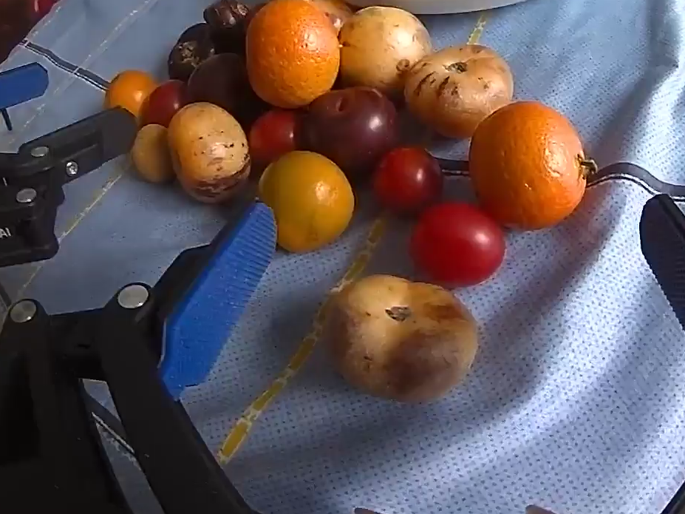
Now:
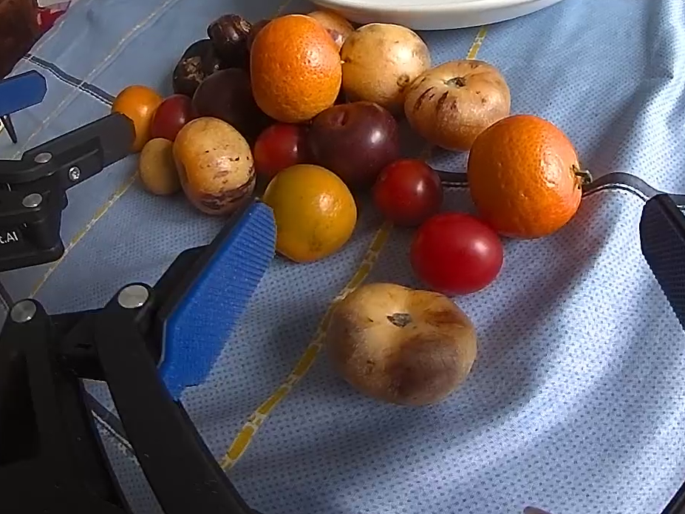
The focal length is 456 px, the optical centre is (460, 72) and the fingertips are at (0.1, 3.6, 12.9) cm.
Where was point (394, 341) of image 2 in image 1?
[392, 337]
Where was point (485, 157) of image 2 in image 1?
[487, 145]
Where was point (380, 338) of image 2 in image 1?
[378, 333]
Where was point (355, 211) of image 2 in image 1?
[353, 200]
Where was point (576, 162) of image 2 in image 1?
[580, 151]
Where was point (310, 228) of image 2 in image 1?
[307, 217]
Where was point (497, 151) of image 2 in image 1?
[500, 140]
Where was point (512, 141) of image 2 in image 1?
[515, 129]
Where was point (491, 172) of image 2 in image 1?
[494, 161]
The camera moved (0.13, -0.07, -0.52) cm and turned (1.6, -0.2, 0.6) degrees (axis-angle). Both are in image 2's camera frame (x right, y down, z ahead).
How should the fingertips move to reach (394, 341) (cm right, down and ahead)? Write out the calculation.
Same point in image 1: (392, 337)
Lens distortion: too large to triangulate
Depth ≈ 10.9 cm
Right of the camera ≈ -1.8 cm
Down from the camera ≈ 7.4 cm
Offset = (right, down, depth) − fingertips = (-1.8, 7.4, 10.9) − (0.1, 3.6, 12.9) = (-1.9, 3.8, -2.0) cm
Between the fingers? no
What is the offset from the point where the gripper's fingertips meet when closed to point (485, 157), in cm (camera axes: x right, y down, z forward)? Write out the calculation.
Same point in image 1: (487, 145)
Lens distortion: small
With the camera's turn undone = (487, 145) rotated by (-1.6, 0.2, -0.6) degrees = (490, 158)
Parallax in x = 490 − 485 = 5 px, too small to triangulate
Depth ≈ 15.8 cm
Right of the camera = (x − centre x) × depth / focal length = (485 − 460) × 15.8 / 456 = 0.9 cm
Down from the camera = (y − centre y) × depth / focal length = (157 − 72) × 15.8 / 456 = 2.9 cm
Offset = (right, down, depth) − fingertips = (0.9, 2.9, 15.8) − (0.1, 3.6, 12.9) = (0.8, -0.7, 2.9) cm
Between the fingers? no
